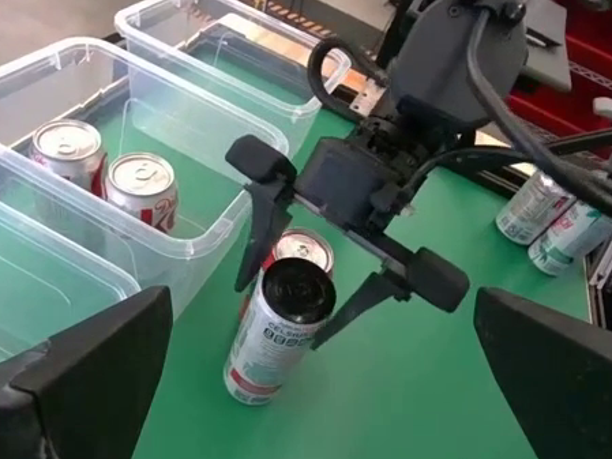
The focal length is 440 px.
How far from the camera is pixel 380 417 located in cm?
42.9

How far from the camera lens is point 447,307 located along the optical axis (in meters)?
0.272

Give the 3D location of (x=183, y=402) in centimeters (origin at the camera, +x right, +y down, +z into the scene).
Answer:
(-10.8, 15.1, 38.1)

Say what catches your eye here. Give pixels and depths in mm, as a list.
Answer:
- dark-topped can (280, 328): 298 mm

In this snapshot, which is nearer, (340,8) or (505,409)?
(505,409)

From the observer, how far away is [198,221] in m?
0.519

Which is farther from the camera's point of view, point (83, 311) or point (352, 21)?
point (352, 21)

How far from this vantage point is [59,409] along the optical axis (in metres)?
0.060

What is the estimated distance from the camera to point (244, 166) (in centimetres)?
30.2

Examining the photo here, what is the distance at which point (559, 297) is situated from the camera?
0.631 meters

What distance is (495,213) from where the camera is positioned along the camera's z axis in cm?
71.8

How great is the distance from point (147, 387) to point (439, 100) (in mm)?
208

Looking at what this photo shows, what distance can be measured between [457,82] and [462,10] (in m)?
0.036

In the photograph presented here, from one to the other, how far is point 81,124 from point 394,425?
0.408 meters

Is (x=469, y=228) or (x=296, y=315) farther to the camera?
(x=469, y=228)

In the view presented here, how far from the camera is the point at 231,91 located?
47.1 cm

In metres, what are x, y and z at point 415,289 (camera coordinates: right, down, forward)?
(0.067, 0.037, 0.277)

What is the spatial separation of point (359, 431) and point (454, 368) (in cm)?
14.3
